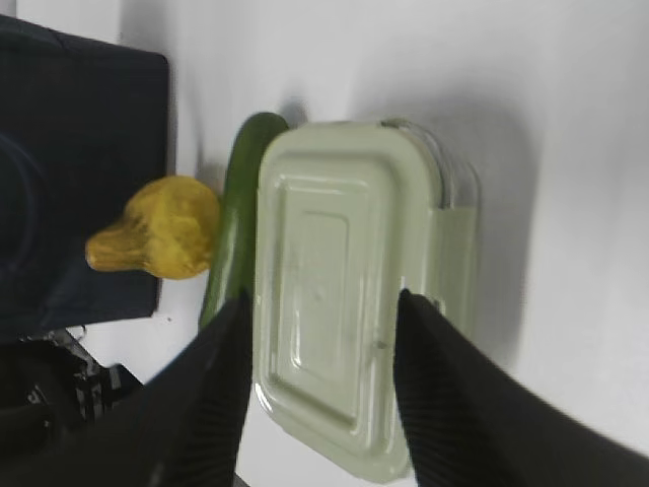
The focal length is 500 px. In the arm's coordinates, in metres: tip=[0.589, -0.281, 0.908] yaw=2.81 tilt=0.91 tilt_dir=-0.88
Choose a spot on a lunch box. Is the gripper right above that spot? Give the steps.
Lunch box: at (355, 305)
Spot straight below the gripper: (530, 287)
Gap right in the picture ≈ -0.039 m
Gap up in the picture ≈ -0.005 m
Picture right, in the arm's axes = (cos(yaw), sin(yaw)) = (cos(2.81), sin(2.81)) = (-0.946, 0.326)
Picture up, in the arm's axes = (-sin(yaw), cos(yaw)) = (-0.326, -0.946)
Move = gap right * picture right + gap up * picture up = -0.039 * (-0.946, 0.326) + (-0.005) * (-0.326, -0.946) = (0.039, -0.008) m
Goal = tip + move = (0.589, -0.281) + (0.039, -0.008) = (0.628, -0.289) m
Distance to move = sqrt(0.039^2 + (-0.008)^2) = 0.040 m
Lined up (within 0.02 m)? 0.040 >= 0.02, so no
